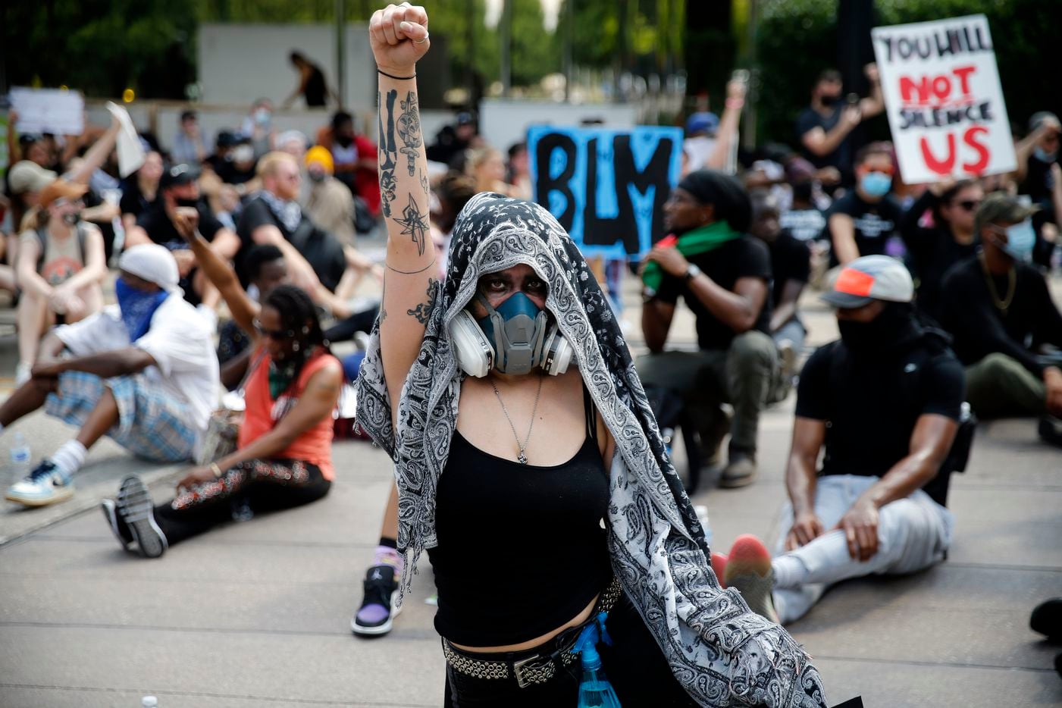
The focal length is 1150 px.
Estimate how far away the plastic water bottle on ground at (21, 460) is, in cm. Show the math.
Edge pixels: (17, 432), (20, 480)
True span ~ 28.3 cm
Span in the image = sqrt((20 - 17)**2 + (480 - 432)**2) = 48 px
Depth = focal length * true span / span in the image = 1150 * 28.3 / 48 = 678.0 cm
